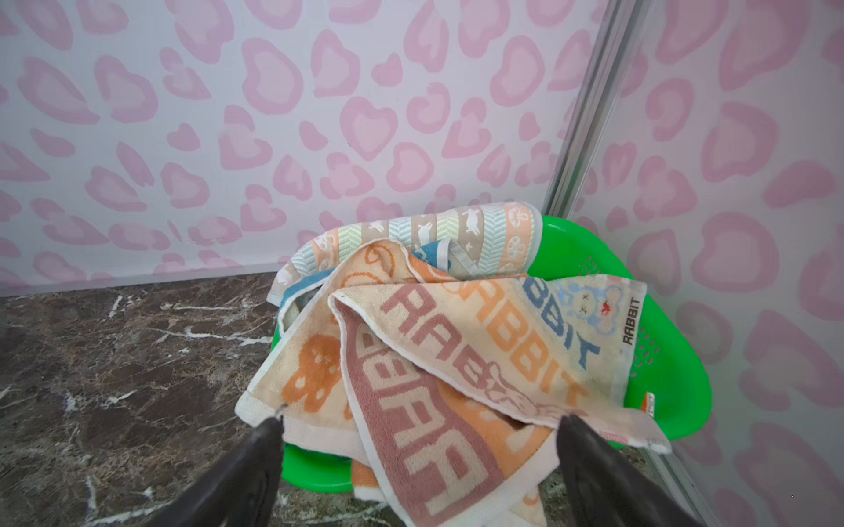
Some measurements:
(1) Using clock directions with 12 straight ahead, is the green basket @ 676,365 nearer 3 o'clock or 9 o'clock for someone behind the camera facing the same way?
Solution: 3 o'clock
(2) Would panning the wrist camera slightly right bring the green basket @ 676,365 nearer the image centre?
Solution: Yes
